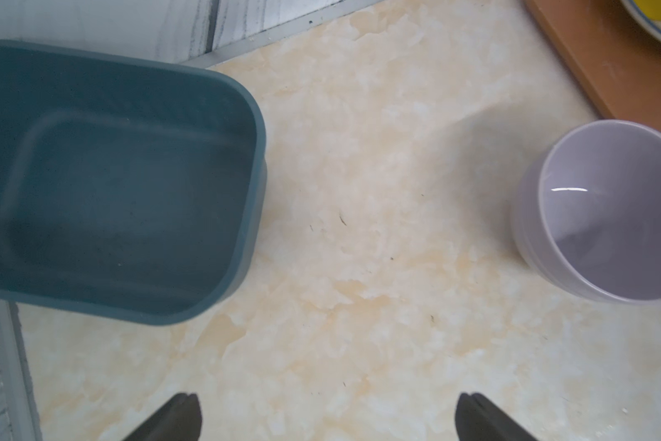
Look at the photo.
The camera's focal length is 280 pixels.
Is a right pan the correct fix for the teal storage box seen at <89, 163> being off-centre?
no
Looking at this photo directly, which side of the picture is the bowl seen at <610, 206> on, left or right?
right
